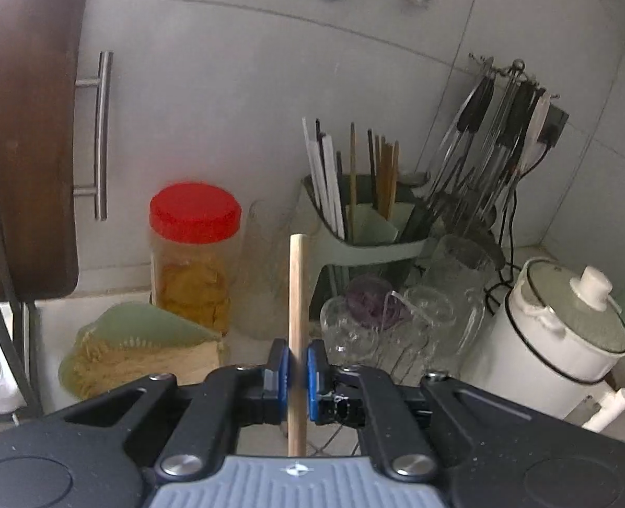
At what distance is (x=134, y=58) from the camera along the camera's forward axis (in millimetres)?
313

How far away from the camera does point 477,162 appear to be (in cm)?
53.1

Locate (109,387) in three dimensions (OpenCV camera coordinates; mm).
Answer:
(-179, 118, 299)

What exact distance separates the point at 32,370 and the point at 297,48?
448 millimetres

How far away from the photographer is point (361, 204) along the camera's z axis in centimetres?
48.9

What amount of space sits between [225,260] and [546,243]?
97.5cm

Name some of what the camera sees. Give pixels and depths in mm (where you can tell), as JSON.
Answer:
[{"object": "green utensil holder", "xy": [373, 238], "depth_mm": 479}, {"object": "wooden chopstick", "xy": [297, 327]}, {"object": "red-lidded jar", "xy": [194, 249], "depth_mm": 364}]

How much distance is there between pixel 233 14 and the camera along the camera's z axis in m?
0.333

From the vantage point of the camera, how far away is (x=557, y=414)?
1.271ft

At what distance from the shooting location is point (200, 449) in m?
0.062

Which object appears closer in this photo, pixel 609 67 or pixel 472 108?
pixel 472 108

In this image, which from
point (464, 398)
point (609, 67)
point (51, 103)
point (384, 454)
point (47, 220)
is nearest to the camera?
point (384, 454)

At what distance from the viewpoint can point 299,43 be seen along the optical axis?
38.5cm

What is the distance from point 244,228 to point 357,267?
0.139 m

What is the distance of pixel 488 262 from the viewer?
46.1cm

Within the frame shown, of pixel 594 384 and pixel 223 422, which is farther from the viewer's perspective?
pixel 594 384

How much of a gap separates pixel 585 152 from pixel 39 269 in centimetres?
117.4

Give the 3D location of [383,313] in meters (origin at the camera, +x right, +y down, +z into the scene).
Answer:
(0.066, 0.055, 0.359)
